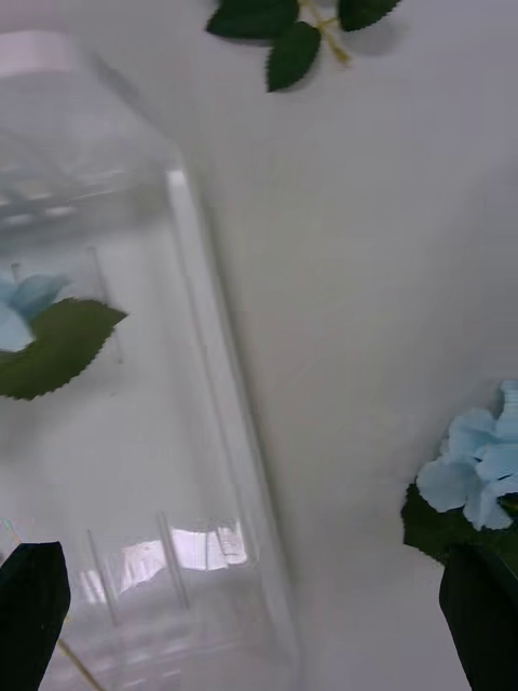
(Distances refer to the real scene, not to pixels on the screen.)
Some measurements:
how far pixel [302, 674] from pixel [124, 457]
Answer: They're about 214 mm apart.
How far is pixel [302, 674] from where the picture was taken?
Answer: That's 314 mm.
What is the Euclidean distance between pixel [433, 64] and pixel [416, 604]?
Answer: Approximately 385 mm.
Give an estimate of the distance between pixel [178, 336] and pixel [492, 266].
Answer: approx 223 mm
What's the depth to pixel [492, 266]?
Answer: Approximately 295 mm.
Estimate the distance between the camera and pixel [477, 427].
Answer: Pixel [477, 427] sits about 298 mm away.
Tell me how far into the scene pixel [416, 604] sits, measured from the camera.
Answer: It's 315 mm away.
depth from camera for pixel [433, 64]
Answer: It's roughly 280 mm from the lens.
